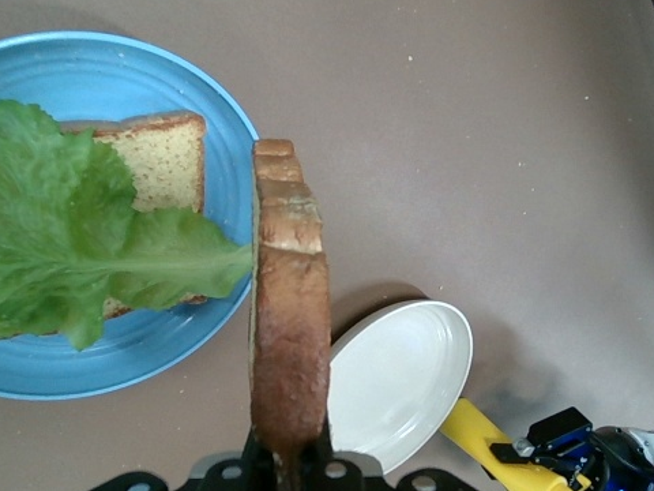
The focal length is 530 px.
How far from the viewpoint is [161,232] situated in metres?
0.276

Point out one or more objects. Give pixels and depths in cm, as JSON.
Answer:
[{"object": "lettuce leaf", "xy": [36, 218], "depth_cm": 23.4}, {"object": "bottom bread slice", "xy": [158, 157], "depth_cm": 27.3}]

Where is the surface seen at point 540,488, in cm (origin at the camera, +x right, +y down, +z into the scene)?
(19.1, 21.7, 47.5)

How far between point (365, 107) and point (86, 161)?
0.188 metres

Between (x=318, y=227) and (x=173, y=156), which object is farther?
(x=173, y=156)

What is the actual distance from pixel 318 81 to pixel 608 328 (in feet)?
2.075

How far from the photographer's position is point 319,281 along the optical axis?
125 millimetres

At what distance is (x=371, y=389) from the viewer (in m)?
0.492

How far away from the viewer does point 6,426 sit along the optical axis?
31.3cm

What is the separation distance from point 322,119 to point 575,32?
26.1 cm

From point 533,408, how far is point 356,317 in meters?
0.416

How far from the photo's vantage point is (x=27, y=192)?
23.0cm

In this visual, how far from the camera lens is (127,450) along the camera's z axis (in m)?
0.370

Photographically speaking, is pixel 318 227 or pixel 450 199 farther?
pixel 450 199

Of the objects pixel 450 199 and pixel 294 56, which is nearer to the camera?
pixel 294 56

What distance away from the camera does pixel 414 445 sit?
540 millimetres

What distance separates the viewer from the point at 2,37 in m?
0.233

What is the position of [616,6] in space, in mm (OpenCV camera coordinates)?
(260, -214, 464)
